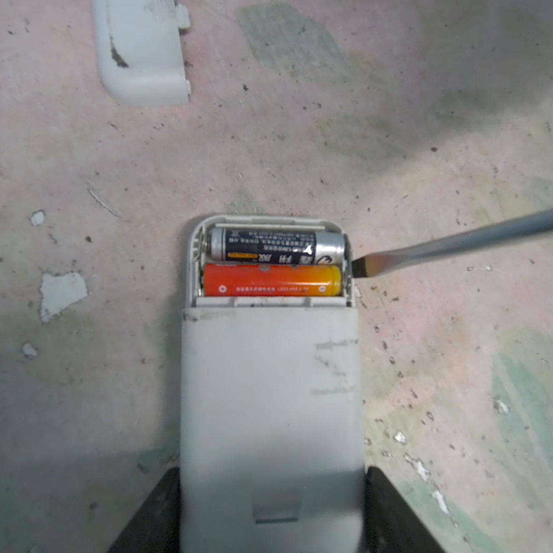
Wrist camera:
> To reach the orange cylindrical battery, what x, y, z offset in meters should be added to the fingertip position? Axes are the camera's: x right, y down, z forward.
(0.001, -0.056, -0.001)
